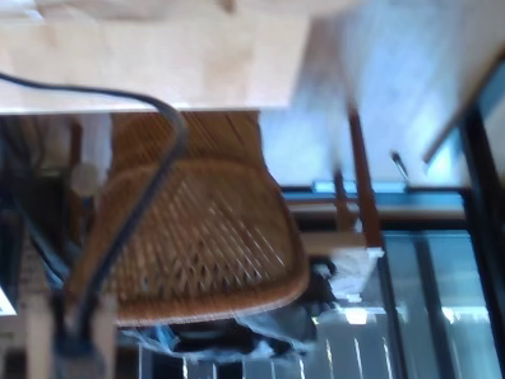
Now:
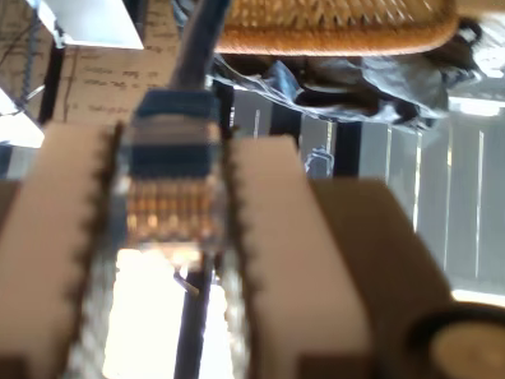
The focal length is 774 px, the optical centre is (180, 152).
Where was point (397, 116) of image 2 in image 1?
[272, 351]
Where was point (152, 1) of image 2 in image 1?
[24, 260]
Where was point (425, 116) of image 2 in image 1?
[298, 349]
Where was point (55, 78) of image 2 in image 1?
out of view
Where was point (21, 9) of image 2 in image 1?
out of view
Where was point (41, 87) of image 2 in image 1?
out of view
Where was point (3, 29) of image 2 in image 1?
out of view
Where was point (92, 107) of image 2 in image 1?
out of view
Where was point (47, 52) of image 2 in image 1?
out of view
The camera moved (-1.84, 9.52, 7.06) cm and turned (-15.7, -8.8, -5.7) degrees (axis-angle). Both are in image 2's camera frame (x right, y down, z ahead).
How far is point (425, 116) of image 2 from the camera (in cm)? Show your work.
Same point in image 1: (298, 349)
Lens distortion: small
Corrected for the turn = (298, 349) rotated by (15.7, 8.8, 5.7) degrees = (408, 152)
Shift in y = 152 - 116 = 36 px
Pixels from centre = 152 - 152 = 0 px
Depth = (focal length * move down - pixels from centre * move ahead) / shift = (774 * 9.52 - 0 * 7.06) / 36 = (7368.48 - 0) / 36 = 7368.48 / 36 = 204.7 cm
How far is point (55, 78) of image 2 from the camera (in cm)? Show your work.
Same point in image 1: out of view, so can't triangulate
Depth ~ 240.6 cm
